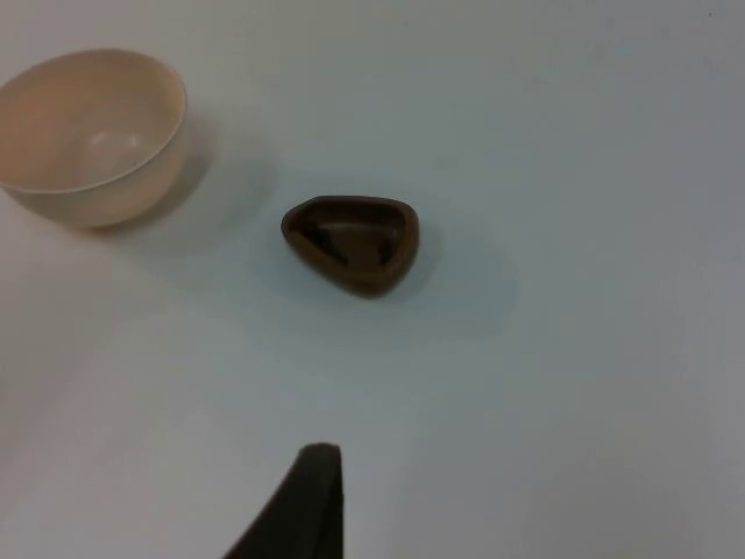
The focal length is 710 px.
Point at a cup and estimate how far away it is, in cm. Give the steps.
Position in the image: (353, 241)
Endpoints: (284, 239), (416, 250)
Span in the image = √((416 − 284)² + (250 − 239)²) = 132 px
Actual span ≈ 8.9 cm
Distance = focal length × actual span ÷ span in the image = 710 × 8.9 ÷ 132 = 47.9 cm
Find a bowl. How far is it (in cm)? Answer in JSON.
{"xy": [87, 134], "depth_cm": 54.9}
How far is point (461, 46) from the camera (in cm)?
62.0
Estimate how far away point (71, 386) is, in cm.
43.8
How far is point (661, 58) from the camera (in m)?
0.597
